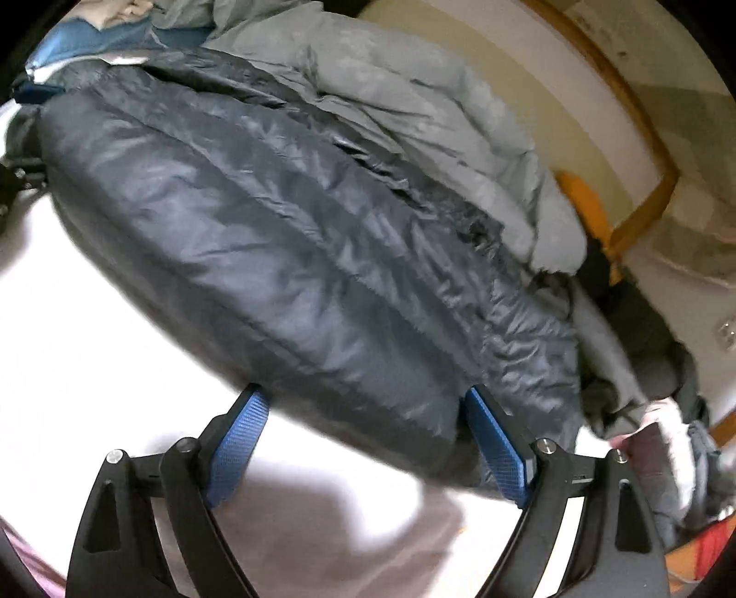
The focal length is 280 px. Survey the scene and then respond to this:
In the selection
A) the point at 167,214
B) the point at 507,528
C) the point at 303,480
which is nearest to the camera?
the point at 167,214

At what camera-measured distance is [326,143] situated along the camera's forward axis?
0.15 metres

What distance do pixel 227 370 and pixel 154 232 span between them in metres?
0.06

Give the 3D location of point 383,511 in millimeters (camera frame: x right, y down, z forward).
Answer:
(7, 94, 108)

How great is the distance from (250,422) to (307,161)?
0.410 feet

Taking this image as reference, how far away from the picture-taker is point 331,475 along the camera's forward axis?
0.11m

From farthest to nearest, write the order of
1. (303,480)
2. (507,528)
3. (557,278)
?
(557,278)
(507,528)
(303,480)

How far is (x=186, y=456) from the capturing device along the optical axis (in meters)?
0.06

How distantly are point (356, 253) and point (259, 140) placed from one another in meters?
0.08

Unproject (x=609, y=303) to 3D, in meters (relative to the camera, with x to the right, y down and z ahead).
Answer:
(0.741, -0.021, 0.627)

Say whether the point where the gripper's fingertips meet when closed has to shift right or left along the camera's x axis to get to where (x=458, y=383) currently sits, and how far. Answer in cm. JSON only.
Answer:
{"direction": "right", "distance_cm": 4.1}

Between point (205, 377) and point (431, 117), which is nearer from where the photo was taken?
point (205, 377)

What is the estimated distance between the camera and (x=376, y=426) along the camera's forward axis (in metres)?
0.10

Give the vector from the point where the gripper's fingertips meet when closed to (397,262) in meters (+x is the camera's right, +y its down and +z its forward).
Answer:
(0.014, -0.060, 0.008)

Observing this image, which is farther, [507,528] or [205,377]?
[507,528]

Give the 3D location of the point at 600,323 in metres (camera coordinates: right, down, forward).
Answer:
(0.330, 0.018, 0.298)

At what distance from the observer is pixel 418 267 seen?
0.15m

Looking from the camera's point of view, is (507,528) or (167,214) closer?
(167,214)

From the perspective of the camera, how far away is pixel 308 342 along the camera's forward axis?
90 mm

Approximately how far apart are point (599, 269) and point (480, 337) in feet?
2.94

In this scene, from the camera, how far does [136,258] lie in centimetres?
7.1

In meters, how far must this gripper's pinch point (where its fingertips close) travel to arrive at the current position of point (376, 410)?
0.03

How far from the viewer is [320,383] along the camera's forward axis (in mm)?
94

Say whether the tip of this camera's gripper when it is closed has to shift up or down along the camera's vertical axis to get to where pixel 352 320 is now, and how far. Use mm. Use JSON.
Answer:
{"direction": "up", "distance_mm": 33}

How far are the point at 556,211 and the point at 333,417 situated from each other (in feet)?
2.58

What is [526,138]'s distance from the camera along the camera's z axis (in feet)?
1.85

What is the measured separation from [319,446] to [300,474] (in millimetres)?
16
